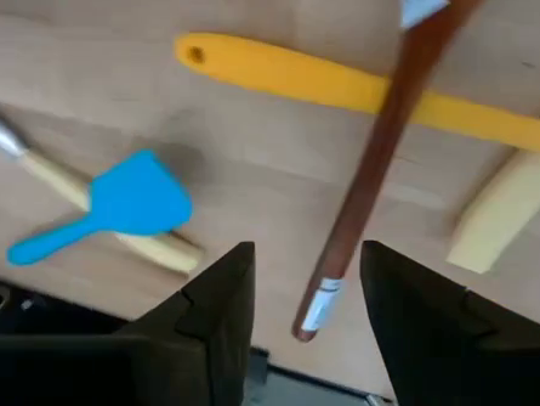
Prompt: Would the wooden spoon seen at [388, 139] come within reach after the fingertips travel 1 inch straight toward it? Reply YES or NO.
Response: NO.

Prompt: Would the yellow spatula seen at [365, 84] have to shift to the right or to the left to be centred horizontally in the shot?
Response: left

